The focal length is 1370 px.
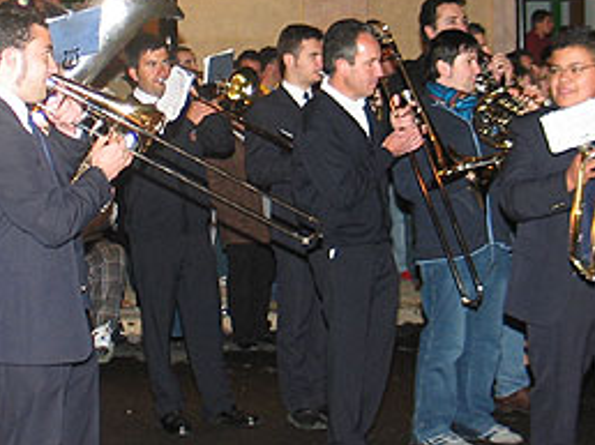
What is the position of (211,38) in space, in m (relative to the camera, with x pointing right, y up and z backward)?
(-0.87, 1.85, -13.64)

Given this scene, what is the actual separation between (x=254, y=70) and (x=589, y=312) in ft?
17.7

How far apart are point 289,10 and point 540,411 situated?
347 inches

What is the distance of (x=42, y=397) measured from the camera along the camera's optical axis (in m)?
4.76

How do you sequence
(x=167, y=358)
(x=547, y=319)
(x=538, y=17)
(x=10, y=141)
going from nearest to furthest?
1. (x=10, y=141)
2. (x=547, y=319)
3. (x=167, y=358)
4. (x=538, y=17)

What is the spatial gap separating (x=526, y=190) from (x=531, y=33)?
9.46 meters

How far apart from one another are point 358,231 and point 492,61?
225cm

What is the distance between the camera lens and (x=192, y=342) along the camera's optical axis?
7.40m

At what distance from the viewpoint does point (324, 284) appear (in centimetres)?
650

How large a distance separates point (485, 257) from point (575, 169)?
5.85 feet

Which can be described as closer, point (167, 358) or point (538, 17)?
point (167, 358)

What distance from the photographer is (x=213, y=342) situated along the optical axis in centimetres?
739

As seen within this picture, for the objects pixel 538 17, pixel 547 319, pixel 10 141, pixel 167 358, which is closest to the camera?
pixel 10 141

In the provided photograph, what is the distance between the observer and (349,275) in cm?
638

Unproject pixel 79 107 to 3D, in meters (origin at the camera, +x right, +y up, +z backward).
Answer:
(-0.86, 0.46, -5.36)

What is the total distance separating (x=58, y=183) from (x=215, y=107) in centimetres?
270

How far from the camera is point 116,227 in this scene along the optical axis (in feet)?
28.7

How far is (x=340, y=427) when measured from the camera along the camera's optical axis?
6.39 metres

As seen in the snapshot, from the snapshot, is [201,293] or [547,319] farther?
[201,293]

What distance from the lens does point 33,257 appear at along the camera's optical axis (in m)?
4.71

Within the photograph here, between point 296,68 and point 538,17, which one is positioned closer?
point 296,68

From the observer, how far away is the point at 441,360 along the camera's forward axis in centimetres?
692

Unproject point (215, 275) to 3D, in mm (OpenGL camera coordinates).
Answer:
(-446, -286, -7447)
